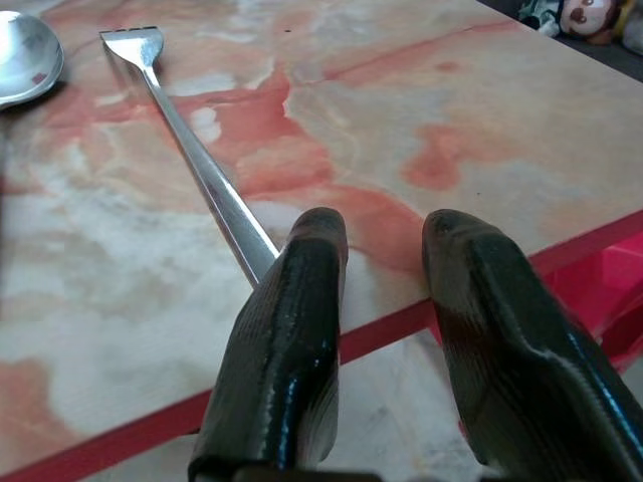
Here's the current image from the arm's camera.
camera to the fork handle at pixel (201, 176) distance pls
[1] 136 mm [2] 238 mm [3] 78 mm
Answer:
1
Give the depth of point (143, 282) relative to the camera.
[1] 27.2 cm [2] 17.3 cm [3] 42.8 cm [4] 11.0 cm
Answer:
4
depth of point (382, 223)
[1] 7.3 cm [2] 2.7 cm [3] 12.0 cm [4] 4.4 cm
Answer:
3
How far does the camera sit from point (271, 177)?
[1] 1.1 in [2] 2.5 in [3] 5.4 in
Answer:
3
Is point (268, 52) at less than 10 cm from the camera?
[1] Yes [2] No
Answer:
2
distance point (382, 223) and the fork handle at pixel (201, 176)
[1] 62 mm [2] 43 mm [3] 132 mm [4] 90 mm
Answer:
1
